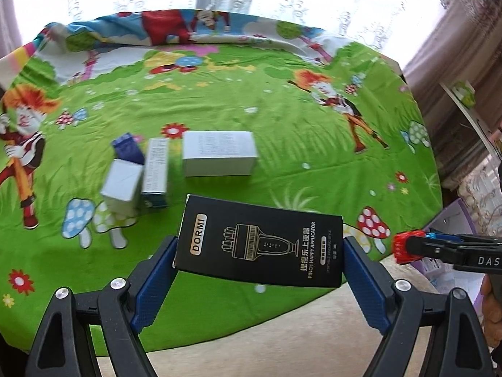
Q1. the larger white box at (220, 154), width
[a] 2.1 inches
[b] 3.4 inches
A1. a

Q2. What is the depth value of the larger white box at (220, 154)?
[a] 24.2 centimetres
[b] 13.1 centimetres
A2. a

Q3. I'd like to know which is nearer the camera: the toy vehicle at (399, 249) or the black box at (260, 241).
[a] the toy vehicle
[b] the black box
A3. b

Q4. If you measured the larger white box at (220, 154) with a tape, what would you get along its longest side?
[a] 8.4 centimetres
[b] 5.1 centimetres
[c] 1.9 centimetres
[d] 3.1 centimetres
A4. a

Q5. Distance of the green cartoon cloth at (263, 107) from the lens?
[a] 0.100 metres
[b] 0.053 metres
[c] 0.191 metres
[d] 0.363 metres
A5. d

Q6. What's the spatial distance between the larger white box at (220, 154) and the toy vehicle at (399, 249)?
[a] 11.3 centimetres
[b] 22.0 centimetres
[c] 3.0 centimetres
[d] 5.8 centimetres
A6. b

